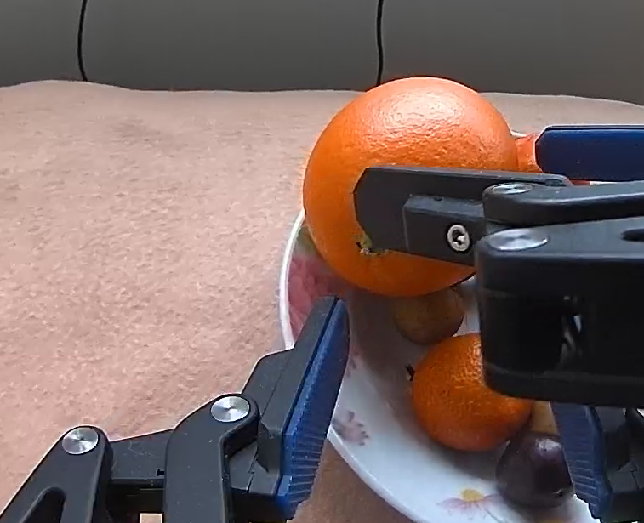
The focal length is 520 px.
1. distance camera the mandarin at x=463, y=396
144 mm.
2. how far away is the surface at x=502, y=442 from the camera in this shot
About 147 mm.
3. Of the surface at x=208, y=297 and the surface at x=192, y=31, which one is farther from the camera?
The surface at x=192, y=31 is deeper.
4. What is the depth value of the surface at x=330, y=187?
About 142 mm from the camera.
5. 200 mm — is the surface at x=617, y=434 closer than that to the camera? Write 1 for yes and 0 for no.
1
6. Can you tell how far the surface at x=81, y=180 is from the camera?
210 mm, roughly.
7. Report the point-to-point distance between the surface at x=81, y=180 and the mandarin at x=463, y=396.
roughly 174 mm
